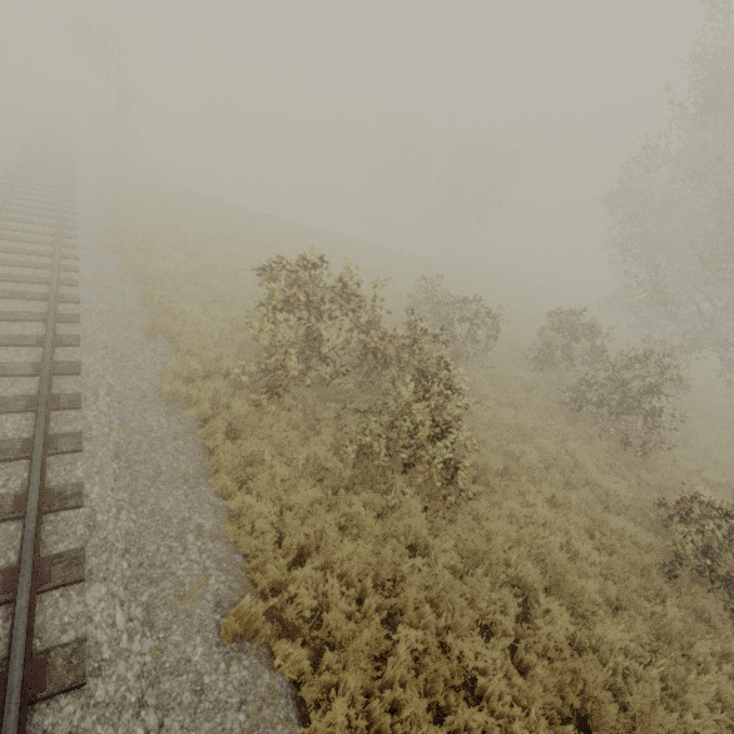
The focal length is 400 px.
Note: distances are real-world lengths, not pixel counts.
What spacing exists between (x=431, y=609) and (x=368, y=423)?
3.03 meters

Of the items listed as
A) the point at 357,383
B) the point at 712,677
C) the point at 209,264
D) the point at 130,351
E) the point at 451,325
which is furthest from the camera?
the point at 209,264

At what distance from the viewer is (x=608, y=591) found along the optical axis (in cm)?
694

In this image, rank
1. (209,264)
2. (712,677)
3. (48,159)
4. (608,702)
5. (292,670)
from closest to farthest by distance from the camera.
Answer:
(292,670) < (608,702) < (712,677) < (209,264) < (48,159)

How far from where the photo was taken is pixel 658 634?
6586 millimetres

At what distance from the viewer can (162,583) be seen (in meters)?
4.77

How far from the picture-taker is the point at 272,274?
8054mm

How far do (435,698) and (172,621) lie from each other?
124 inches

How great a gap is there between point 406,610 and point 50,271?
454 inches

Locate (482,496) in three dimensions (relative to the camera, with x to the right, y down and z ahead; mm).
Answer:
(2326, 2576, 8084)

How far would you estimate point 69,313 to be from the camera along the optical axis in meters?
8.80

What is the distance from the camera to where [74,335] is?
26.8ft

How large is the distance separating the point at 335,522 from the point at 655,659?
5316mm

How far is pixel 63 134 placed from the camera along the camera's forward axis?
3081 cm

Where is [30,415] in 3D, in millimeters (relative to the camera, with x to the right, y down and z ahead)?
(-5075, 713, 6150)

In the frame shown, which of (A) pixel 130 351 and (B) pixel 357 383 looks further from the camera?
(B) pixel 357 383

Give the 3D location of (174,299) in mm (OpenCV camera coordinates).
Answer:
(-5795, -2051, 12118)

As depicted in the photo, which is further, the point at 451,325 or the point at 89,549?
the point at 451,325

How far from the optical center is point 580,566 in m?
7.26

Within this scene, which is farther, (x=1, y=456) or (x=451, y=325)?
(x=451, y=325)

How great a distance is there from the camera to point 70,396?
21.8 feet
